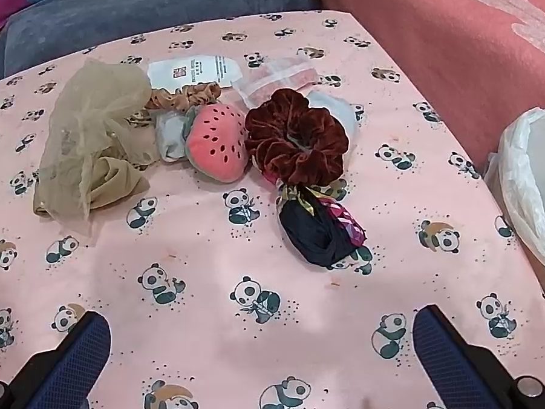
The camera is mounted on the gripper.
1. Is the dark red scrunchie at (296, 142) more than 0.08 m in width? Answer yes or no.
No
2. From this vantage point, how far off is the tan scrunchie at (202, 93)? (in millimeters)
It's roughly 321 mm from the lens.
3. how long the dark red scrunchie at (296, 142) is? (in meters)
Around 0.089 m long.
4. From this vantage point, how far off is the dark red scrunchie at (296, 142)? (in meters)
That's 0.293 m.
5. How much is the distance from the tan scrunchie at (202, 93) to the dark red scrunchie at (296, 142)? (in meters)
Somewhere around 0.099 m.
